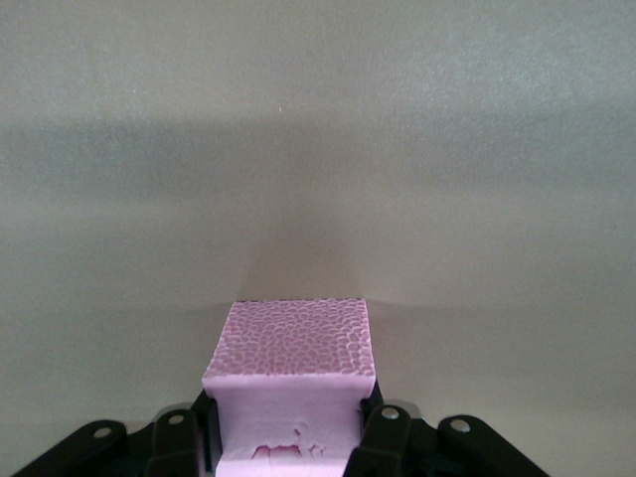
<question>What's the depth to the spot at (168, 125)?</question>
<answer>I'd estimate 15.6 cm.</answer>
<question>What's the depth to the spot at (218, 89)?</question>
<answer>I'd estimate 15.2 cm.</answer>
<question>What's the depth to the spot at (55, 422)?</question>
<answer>I'd estimate 20.3 cm.</answer>
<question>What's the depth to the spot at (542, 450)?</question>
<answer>I'd estimate 19.9 cm.</answer>
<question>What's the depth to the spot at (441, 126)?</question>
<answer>I'd estimate 15.3 cm.</answer>
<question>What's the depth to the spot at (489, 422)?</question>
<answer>I'd estimate 19.5 cm.</answer>
